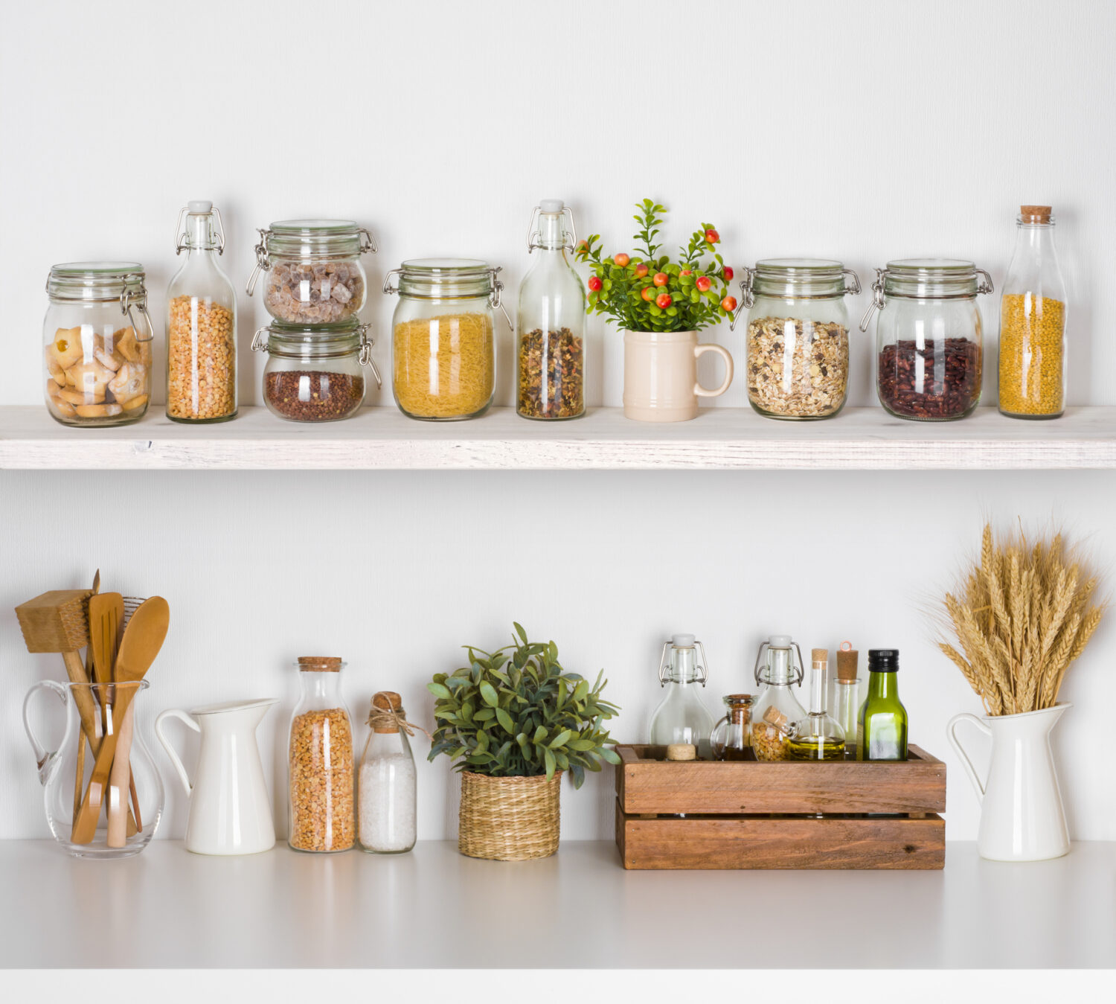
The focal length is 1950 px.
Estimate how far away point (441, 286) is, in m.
1.996
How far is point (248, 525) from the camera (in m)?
2.149
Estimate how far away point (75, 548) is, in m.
2.147
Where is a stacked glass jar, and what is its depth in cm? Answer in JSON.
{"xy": [312, 318], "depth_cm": 198.7}
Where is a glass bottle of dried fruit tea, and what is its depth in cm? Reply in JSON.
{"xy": [549, 319], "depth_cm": 201.4}
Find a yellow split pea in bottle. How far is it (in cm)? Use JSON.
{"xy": [1033, 321], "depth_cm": 200.3}
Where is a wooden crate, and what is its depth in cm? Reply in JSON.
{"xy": [779, 813], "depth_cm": 207.5}
